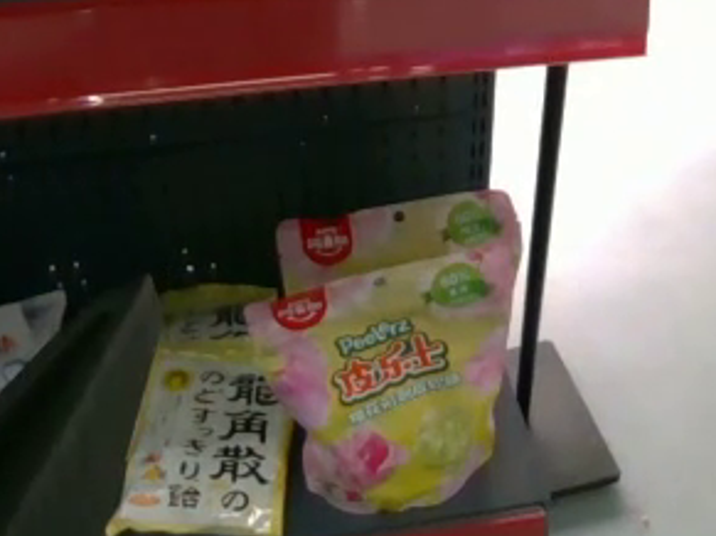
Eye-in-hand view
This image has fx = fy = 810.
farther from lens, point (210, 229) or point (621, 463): point (621, 463)
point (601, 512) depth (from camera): 115 cm
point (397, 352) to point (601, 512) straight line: 75 cm
